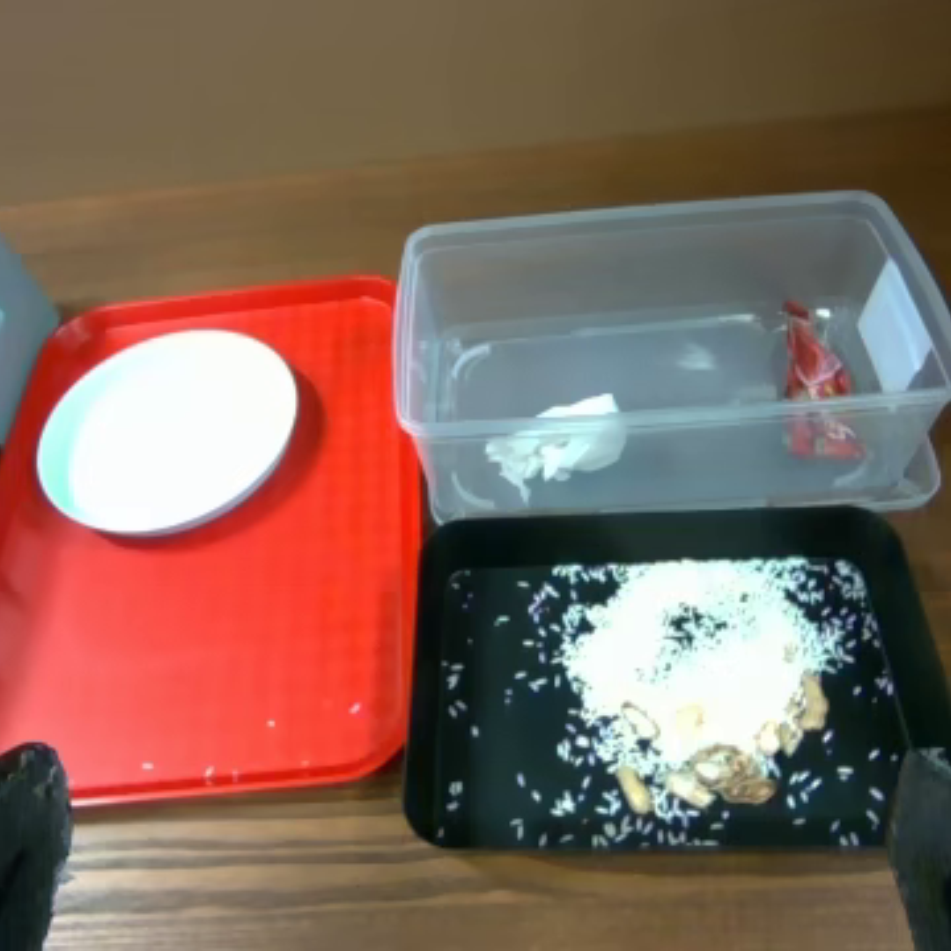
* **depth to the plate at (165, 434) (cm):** 61.0
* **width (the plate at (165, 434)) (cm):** 18.3
